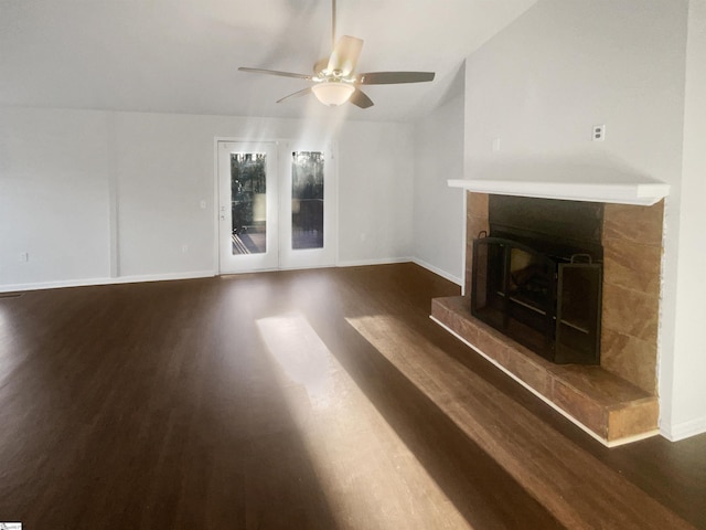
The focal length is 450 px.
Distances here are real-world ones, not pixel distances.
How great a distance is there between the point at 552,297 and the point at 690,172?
1.06m

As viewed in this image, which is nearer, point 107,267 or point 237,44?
point 237,44

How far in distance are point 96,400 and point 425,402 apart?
2.21 meters

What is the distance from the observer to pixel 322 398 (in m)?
3.05

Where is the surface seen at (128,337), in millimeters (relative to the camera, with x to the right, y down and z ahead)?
(-2115, 681, 4215)

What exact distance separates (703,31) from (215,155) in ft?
18.9

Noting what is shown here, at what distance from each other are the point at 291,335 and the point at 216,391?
3.96ft

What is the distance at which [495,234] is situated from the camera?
4.07 m

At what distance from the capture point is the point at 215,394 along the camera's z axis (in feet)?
10.2

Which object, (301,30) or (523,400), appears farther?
(301,30)

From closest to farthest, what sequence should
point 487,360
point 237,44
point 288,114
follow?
1. point 487,360
2. point 237,44
3. point 288,114

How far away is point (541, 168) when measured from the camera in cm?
341

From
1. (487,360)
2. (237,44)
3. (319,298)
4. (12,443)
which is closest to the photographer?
(12,443)

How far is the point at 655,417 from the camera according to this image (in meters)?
2.59

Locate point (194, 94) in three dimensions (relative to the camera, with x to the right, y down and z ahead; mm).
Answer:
(-1990, -2143, 5625)

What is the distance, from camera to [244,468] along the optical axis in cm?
230

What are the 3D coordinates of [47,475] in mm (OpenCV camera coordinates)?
(-1519, 1047, 2229)

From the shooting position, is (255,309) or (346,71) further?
(255,309)

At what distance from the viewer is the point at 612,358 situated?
9.47ft

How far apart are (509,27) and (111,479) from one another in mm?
4301

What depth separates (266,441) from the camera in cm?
255

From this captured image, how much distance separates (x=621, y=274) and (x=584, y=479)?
1.28 meters

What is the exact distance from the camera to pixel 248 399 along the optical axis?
305 cm
